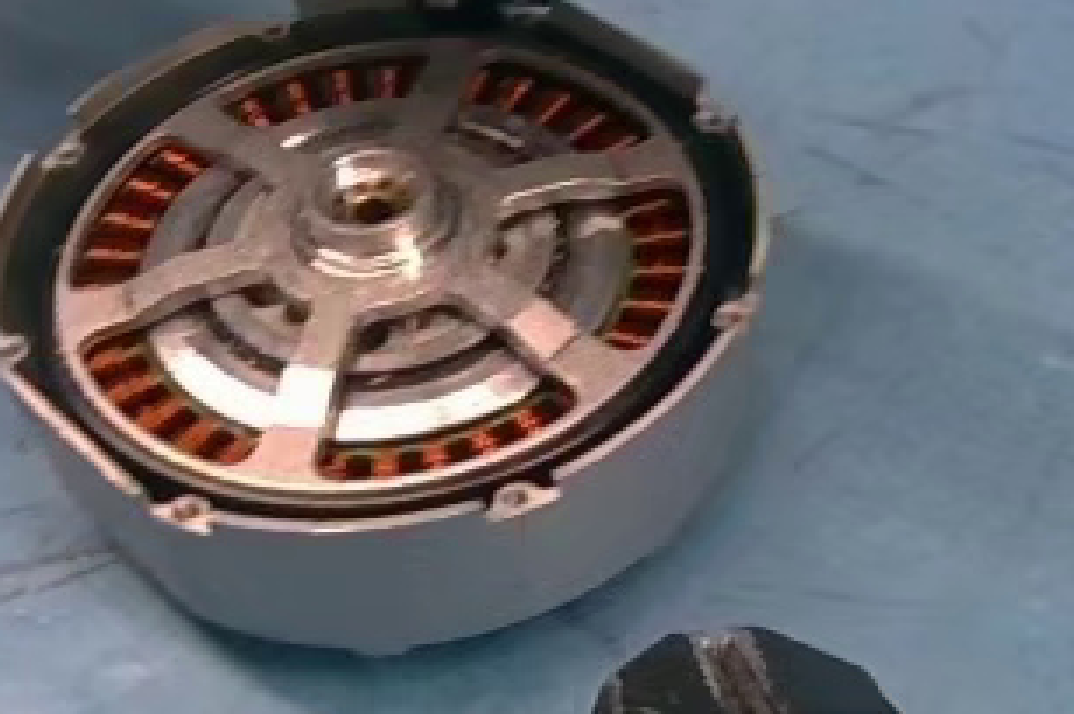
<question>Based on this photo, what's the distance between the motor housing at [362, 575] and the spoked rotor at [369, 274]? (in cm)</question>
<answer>The distance is about 4.2 centimetres.</answer>
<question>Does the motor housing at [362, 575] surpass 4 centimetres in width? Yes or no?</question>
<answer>Yes</answer>
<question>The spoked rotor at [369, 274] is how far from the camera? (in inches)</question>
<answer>Maybe 6.7 inches.</answer>
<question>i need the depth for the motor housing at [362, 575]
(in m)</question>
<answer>About 0.149 metres.</answer>
